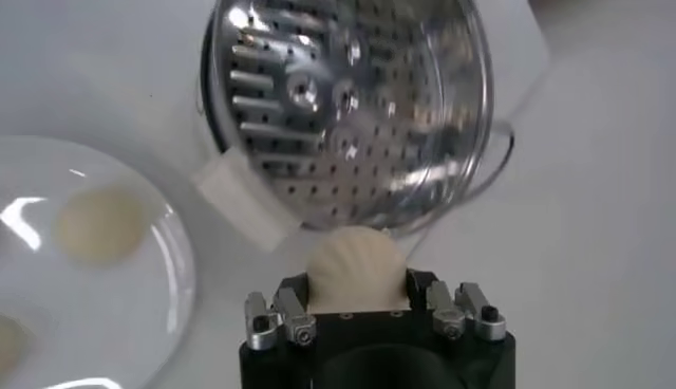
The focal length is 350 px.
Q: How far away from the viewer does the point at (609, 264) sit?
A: Roughly 80.7 centimetres
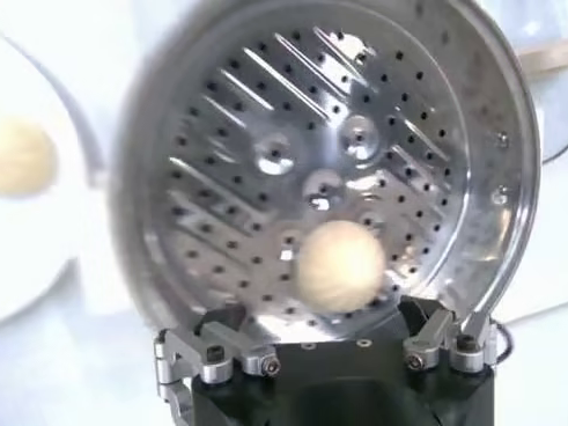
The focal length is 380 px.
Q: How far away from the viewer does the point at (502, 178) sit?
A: Roughly 30.7 centimetres
